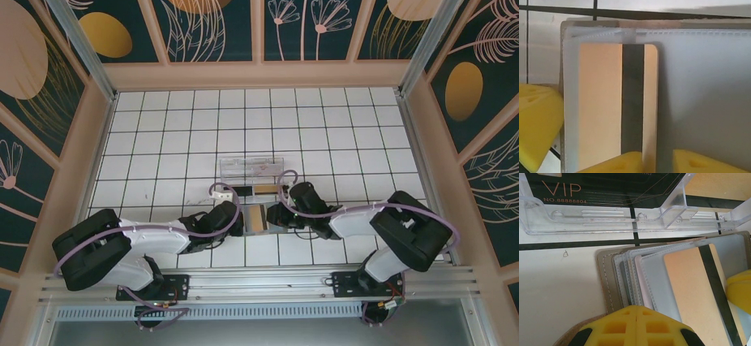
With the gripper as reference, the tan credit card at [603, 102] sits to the left.
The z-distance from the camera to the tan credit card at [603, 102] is 4.5in.
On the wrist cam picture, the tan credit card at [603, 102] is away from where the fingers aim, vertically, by 0.3in up.
